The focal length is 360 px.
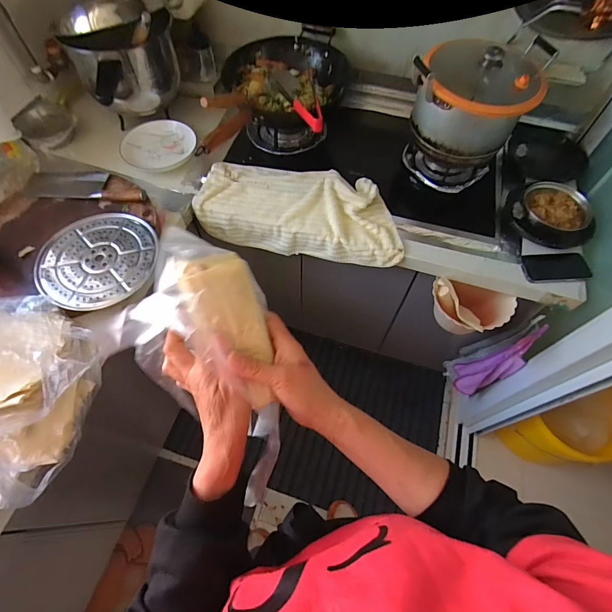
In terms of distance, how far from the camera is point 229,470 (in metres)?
0.342

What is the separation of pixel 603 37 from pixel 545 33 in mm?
185

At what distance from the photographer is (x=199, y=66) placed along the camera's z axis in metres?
1.132

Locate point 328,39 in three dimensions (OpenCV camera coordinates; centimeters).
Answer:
(6.1, -72.9, 97.2)

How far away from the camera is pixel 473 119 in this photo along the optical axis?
29.89 inches

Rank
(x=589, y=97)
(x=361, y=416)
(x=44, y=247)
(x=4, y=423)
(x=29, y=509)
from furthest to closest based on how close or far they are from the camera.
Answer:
(x=29, y=509) > (x=589, y=97) > (x=44, y=247) > (x=4, y=423) > (x=361, y=416)

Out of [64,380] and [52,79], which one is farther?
[52,79]

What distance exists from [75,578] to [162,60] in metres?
1.739

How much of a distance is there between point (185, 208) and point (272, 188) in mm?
230

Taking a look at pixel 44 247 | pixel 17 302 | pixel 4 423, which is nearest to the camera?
pixel 4 423

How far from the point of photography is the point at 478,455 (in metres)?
1.421

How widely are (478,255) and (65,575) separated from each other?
173.5 centimetres

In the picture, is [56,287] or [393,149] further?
[393,149]

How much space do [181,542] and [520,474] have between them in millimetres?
1527

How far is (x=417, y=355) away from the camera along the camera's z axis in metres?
1.443

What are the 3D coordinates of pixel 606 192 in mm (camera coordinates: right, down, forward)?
(742, -281, 877)

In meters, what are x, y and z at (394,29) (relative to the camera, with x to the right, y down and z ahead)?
(0.238, -0.747, 0.959)

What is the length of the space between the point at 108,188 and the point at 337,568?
2.991ft

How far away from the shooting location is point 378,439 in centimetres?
36.6

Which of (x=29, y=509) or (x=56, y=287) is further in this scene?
(x=29, y=509)

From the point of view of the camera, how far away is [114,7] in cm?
80.1

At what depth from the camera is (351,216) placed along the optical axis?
34.36 inches

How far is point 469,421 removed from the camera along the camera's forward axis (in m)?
1.438
